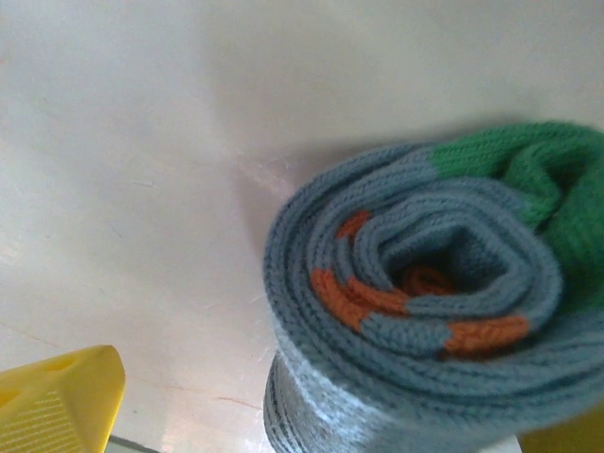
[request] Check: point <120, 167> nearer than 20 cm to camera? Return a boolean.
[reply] true
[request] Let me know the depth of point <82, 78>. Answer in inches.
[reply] Depth: 2.9 in.
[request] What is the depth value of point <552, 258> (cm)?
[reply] Approximately 7.0 cm.
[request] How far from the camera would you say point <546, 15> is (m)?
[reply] Maybe 0.065 m.
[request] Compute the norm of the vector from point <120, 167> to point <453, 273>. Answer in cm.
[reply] Estimated: 8.0 cm.
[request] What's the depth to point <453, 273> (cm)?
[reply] I'd say 8.0 cm.
